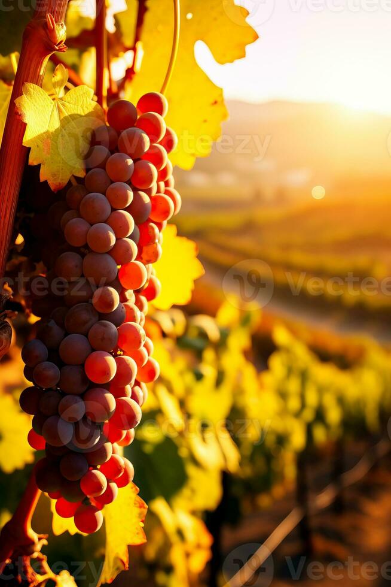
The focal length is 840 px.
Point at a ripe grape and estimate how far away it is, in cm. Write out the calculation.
Position in the image: (48, 475)
Edge pixels: (43, 457), (51, 490)
Size in the image = √((51 - 43)² + (490 - 457)²) = 34 px
True size ≈ 1.8 cm
Distance from the camera = focal length × true size / size in the image = 840 × 1.8 / 34 = 44.5 cm
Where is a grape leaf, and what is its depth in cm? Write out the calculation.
Position in the image: (58, 128)
Edge pixels: (58, 66), (60, 188)
Size in the image = √((60 - 58)² + (188 - 66)²) = 122 px
True size ≈ 6.3 cm
Distance from the camera = focal length × true size / size in the image = 840 × 6.3 / 122 = 43.4 cm
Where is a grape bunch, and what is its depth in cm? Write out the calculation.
Position in the image: (100, 311)
Edge pixels: (67, 514), (145, 95)
Size in the image = √((145 - 67)² + (514 - 95)²) = 426 px
True size ≈ 22.3 cm
Distance from the camera = focal length × true size / size in the image = 840 × 22.3 / 426 = 44.0 cm
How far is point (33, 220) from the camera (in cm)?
46.9
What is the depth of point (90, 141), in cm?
45.2
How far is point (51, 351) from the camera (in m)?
0.440
